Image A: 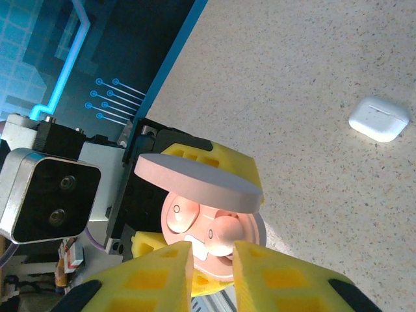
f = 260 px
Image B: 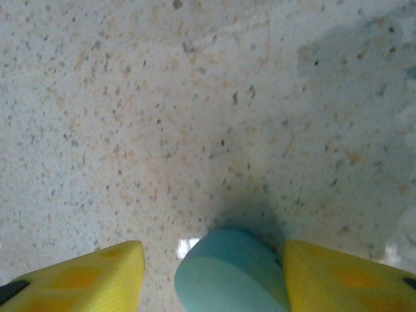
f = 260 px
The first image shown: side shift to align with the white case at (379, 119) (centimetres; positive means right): 20
